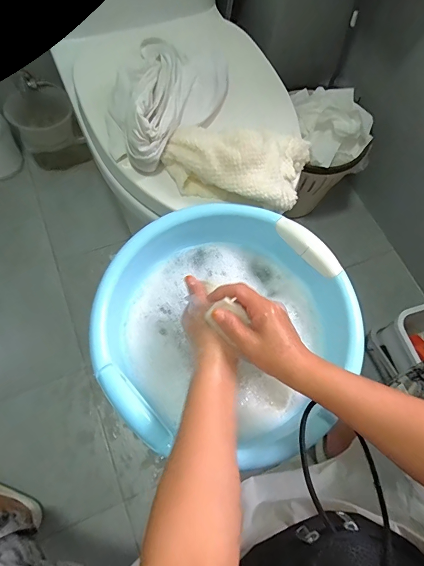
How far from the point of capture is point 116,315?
20.20 inches

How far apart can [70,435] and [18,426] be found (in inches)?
4.49

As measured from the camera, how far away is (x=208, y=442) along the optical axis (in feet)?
1.10

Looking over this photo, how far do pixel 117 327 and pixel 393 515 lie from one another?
0.42 meters

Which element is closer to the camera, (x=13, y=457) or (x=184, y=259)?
(x=184, y=259)

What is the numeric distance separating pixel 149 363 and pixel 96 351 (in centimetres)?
8.4

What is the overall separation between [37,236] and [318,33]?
860mm

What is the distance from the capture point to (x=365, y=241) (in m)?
1.06

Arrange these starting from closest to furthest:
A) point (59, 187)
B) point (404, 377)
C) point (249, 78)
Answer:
point (404, 377) → point (249, 78) → point (59, 187)

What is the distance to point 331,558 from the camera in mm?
323

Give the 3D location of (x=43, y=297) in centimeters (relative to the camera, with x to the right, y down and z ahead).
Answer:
(-42.8, 3.8, 91.4)

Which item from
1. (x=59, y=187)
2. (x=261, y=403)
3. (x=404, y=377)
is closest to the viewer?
(x=261, y=403)

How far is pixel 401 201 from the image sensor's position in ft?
3.13

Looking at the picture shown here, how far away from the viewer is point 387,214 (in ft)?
3.35

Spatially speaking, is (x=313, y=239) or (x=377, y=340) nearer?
(x=313, y=239)

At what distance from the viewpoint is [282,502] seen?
54.4 cm

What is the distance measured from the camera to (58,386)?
0.85 meters

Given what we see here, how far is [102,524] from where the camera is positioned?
2.475ft

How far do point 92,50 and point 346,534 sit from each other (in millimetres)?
812

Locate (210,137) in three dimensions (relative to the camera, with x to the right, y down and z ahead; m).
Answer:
(-0.003, -0.211, 0.522)

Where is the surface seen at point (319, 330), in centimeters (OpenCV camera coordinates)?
(15.9, 7.0, 53.3)

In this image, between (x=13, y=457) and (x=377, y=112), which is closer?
(x=13, y=457)

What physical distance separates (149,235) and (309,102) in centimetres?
55.9
